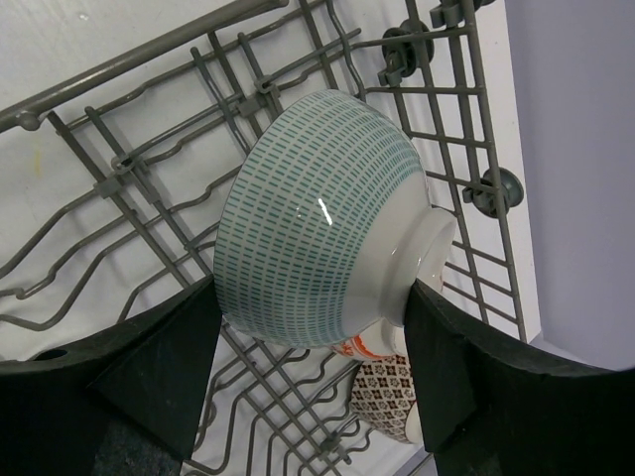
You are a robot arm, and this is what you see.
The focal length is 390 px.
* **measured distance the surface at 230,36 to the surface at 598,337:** 484 millimetres
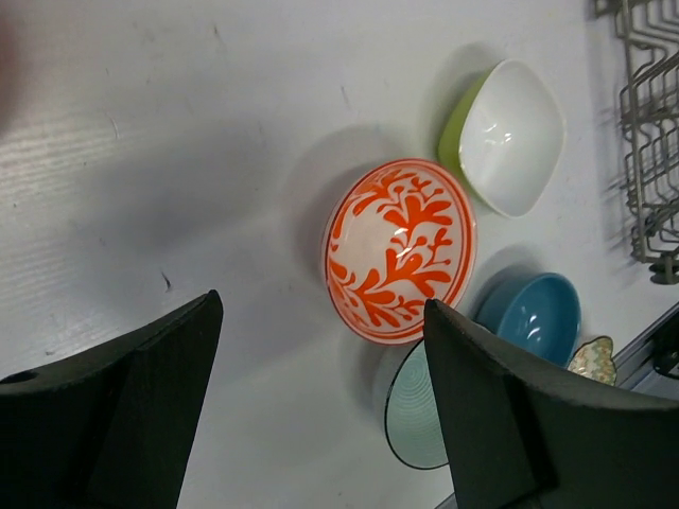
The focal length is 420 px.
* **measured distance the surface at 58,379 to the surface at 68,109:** 183 millimetres
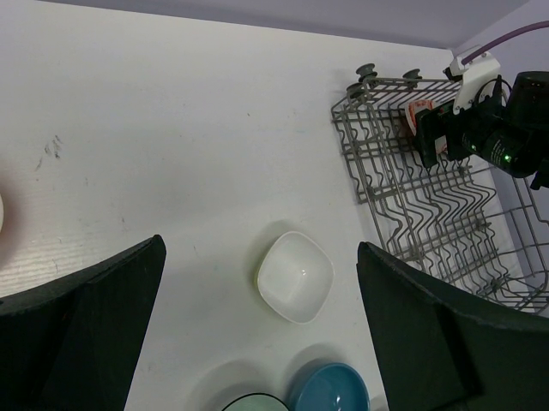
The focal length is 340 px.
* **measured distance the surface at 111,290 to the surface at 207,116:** 375 millimetres
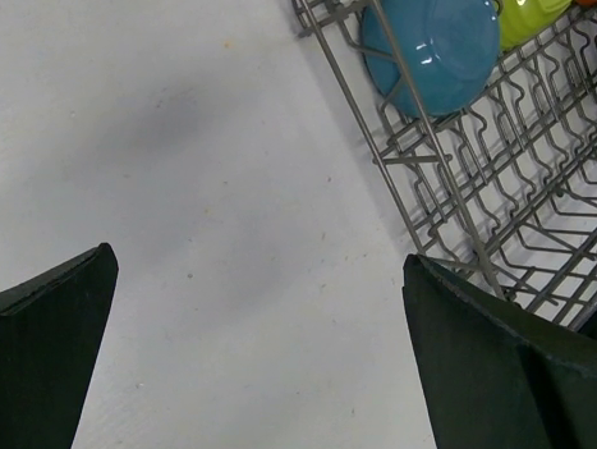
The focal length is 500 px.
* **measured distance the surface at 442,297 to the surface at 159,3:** 263 millimetres
